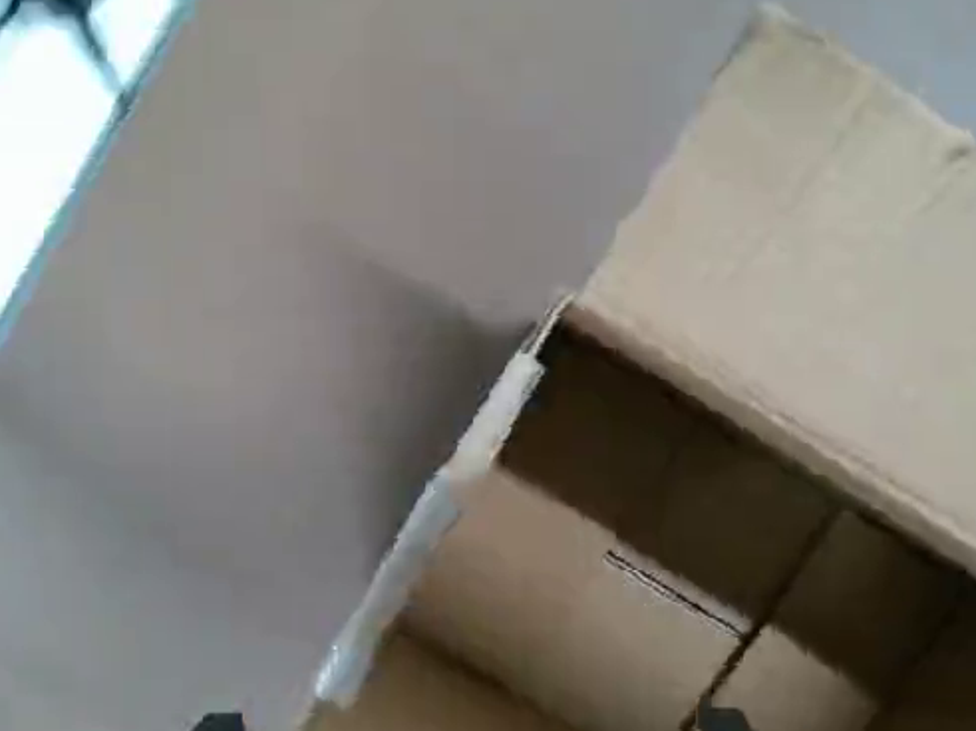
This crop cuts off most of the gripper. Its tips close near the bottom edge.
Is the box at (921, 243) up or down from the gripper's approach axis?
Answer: Up
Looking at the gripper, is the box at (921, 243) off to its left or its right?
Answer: Right
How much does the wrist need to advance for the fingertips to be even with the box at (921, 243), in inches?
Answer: 4.7 inches
